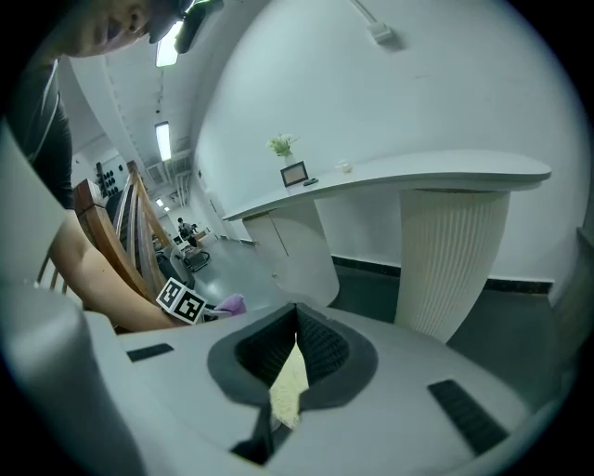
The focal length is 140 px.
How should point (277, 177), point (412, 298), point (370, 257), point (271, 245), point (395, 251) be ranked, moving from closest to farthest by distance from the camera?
point (412, 298) → point (271, 245) → point (395, 251) → point (370, 257) → point (277, 177)

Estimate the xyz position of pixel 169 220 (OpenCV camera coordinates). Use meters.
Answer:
(-4.647, -0.633, 4.040)

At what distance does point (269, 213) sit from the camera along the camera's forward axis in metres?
0.563

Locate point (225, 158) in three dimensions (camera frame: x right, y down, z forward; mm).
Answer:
(-934, -1033, 1559)

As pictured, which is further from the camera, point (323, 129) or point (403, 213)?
point (323, 129)

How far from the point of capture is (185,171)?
9.991ft

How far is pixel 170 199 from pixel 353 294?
6.104 metres

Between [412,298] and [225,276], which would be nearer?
[412,298]

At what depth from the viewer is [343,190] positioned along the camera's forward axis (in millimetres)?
254

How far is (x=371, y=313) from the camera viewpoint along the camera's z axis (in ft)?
2.299

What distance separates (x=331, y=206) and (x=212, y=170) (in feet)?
7.343

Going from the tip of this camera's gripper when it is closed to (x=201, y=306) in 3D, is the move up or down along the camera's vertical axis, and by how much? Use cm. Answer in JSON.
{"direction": "down", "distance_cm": 9.5}

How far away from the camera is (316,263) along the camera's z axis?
721 mm

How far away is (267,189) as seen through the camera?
1.308 m

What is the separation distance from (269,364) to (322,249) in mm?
689

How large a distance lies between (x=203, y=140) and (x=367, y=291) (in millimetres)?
2885

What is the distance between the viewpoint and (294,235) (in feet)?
2.051

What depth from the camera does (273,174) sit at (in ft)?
3.755

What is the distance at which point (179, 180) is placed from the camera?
3339 millimetres

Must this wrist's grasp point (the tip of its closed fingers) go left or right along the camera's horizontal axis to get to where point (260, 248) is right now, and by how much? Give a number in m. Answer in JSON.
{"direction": "left", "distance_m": 0.175}

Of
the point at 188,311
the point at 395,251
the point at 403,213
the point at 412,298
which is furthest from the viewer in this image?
the point at 395,251

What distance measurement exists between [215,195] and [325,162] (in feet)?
8.423

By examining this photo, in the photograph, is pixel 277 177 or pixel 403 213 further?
pixel 277 177

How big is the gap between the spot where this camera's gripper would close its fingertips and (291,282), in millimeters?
654

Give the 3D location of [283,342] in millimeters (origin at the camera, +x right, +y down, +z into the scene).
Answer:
(-10, 75, 87)

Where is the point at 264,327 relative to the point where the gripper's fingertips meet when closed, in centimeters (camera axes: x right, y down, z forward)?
(-1.2, 0.0, -3.2)

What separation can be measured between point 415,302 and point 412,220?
26.4 centimetres
